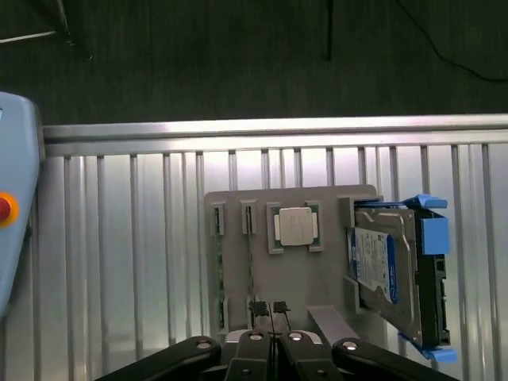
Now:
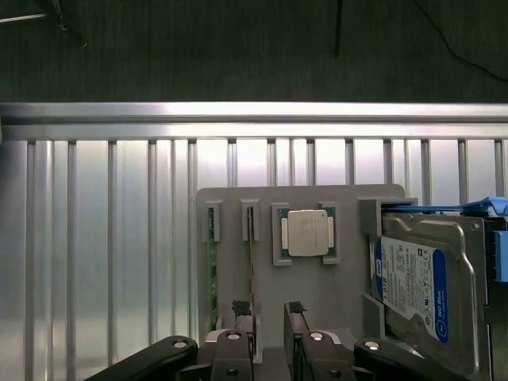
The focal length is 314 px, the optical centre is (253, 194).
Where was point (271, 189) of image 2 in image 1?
[265, 191]
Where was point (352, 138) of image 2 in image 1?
[332, 147]
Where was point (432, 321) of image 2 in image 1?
[388, 289]
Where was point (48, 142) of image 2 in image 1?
[81, 157]
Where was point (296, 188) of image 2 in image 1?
[286, 190]
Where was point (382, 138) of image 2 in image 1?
[356, 146]
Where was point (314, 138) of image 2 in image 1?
[300, 148]
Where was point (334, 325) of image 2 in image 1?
[321, 302]
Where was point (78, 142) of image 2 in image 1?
[106, 156]
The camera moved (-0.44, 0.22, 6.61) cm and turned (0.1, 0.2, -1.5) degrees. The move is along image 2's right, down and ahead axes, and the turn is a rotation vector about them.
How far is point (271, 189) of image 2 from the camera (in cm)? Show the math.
In image 1: (265, 191)
Lens distortion: small
Corrected for the turn = (265, 191) rotated by (-0.1, -0.2, 1.5) degrees = (264, 192)
Shift in x = 264 − 271 = -7 px, too small to triangulate
Estimated depth ≈ 30.7 cm
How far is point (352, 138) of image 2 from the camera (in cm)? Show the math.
In image 1: (332, 147)
Lens distortion: small
Corrected for the turn = (332, 147) rotated by (-0.1, -0.2, 1.5) degrees = (332, 150)
Shift in x = 332 − 352 = -20 px
Pixels from centre = 332 − 253 = 79 px
Depth = (focal length × move right − pixels from centre × move ahead) ÷ shift = (314 × (-0.44) − 79 × 6.61) ÷ (-20) = (-138.16 − 522.19) ÷ (-20) = -660.35 ÷ (-20) = 33.0 cm
